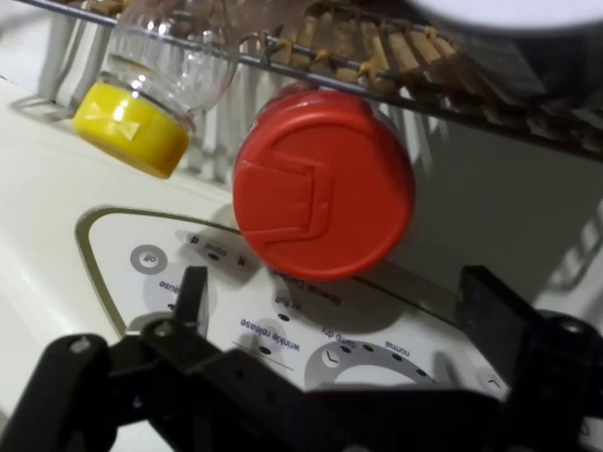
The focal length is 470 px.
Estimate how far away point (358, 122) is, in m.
0.153
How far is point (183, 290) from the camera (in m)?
0.137
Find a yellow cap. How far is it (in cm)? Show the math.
Position in the image: (121, 122)
Endpoints: (82, 103), (181, 156)
Span in the image = sqrt((181 - 82)**2 + (156 - 103)**2) = 112 px
Physical span ~ 3.3 cm
Depth = focal length * physical span / span in the image = 470 * 3.3 / 112 = 13.8 cm
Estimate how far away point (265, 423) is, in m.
0.078
